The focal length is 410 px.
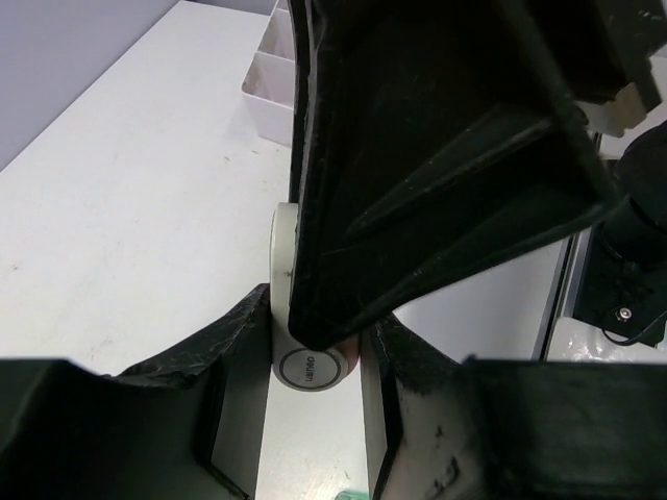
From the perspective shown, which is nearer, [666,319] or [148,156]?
[666,319]

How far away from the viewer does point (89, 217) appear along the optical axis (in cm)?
49.8

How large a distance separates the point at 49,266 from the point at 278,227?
46.2 centimetres

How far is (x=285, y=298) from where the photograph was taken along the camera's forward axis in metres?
0.12

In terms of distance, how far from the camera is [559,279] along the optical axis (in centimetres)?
39.4

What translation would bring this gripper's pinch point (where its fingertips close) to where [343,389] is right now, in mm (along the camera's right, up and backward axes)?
(15, -104, -216)

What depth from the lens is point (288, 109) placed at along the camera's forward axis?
17.82 inches

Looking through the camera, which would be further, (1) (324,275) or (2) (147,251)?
(2) (147,251)

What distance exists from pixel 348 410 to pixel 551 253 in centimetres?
25.2

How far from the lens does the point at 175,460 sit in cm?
6.2

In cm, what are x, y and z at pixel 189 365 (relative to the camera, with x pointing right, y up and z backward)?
(-2.8, -2.1, -7.8)

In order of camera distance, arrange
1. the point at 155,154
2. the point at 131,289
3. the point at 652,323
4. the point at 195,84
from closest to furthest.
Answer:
the point at 652,323, the point at 131,289, the point at 155,154, the point at 195,84

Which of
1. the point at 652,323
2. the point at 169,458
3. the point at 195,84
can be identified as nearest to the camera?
the point at 169,458

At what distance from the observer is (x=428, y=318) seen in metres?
0.39

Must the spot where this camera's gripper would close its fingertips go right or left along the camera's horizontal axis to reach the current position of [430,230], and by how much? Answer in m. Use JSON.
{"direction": "right", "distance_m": 0.027}

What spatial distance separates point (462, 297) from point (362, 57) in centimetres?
35.2

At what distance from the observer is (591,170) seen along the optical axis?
73 mm

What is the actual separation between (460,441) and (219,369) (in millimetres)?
51

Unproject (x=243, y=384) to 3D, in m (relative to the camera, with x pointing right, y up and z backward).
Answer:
(-0.021, -0.031, -0.095)

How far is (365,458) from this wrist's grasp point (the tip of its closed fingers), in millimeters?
243

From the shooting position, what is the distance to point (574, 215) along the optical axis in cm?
7.8

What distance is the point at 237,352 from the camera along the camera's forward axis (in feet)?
0.29

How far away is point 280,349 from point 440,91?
0.297ft

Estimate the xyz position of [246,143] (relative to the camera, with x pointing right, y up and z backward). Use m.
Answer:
(-0.113, 0.143, -0.530)

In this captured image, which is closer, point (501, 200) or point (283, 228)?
point (501, 200)

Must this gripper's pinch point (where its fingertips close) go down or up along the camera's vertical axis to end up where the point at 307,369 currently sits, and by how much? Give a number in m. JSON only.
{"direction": "down", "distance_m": 0.021}

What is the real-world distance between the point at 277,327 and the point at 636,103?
105 millimetres
